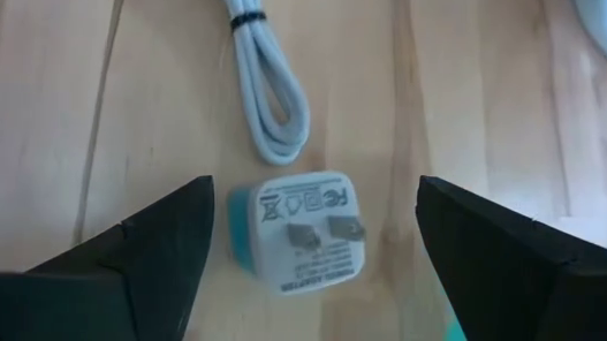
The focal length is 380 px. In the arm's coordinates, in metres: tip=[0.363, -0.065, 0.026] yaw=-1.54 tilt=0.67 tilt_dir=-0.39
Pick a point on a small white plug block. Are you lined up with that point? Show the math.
Small white plug block: pixel (298, 228)
Where the gripper would land if lowered straight down: (321, 197)
Offset right in the image ≈ -0.006 m
Offset up in the image ≈ -0.009 m
Image right, in the arm's axes = (cos(yaw), sin(yaw)) = (cos(-1.54), sin(-1.54)) = (0.031, -1.000)
Image up, in the arm's axes = (-sin(yaw), cos(yaw)) = (1.000, 0.031)
Move = offset right × image right + offset up × image up = -0.006 × (0.031, -1.000) + (-0.009) × (1.000, 0.031) = (-0.009, 0.006) m
New position = tip + move = (0.363, -0.065) + (-0.009, 0.006) = (0.354, -0.059) m
Distance to move = √((-0.009)² + 0.006²) = 0.011 m
Lined up (within 0.02 m)? 0.011 < 0.02, so yes
